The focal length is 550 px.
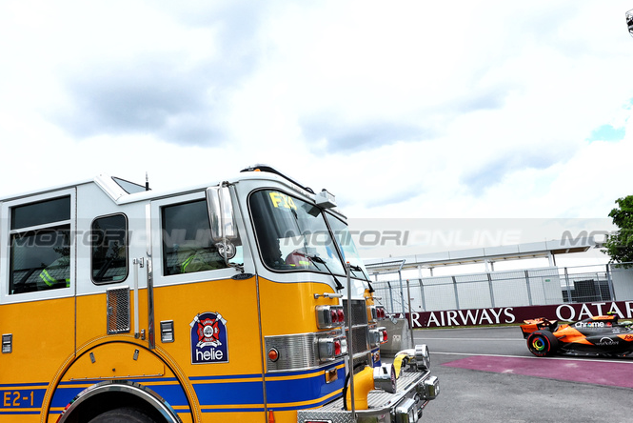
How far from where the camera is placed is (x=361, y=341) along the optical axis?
4.57 metres

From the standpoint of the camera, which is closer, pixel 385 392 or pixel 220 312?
pixel 220 312

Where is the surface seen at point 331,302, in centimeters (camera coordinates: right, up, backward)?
(10, -72, -428)

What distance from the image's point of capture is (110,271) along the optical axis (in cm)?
427

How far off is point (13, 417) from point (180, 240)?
2057mm

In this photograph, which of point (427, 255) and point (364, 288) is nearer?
point (364, 288)

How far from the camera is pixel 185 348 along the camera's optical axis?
391 cm

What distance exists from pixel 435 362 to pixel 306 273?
41.1 ft

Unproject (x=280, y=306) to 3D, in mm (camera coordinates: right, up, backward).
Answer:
(-263, -664, -3738)

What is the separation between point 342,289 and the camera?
4639 mm

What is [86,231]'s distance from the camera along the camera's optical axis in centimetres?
443

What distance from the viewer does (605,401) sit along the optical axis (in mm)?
9549

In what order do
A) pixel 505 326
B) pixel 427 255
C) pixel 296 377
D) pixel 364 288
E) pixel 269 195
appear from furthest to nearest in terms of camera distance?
pixel 427 255, pixel 505 326, pixel 364 288, pixel 269 195, pixel 296 377

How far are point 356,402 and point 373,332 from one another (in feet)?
3.22

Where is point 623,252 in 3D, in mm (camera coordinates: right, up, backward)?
(17264, -2501, -32933)

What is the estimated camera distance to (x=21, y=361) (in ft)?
14.1

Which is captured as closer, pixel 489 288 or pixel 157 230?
pixel 157 230

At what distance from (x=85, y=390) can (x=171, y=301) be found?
986 millimetres

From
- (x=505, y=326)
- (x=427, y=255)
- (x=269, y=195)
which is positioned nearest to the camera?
(x=269, y=195)

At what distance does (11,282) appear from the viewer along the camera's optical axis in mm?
4538

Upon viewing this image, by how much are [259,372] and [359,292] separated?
5.42ft

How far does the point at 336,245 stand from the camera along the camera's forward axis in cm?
498

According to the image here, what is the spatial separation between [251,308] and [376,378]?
1536 mm
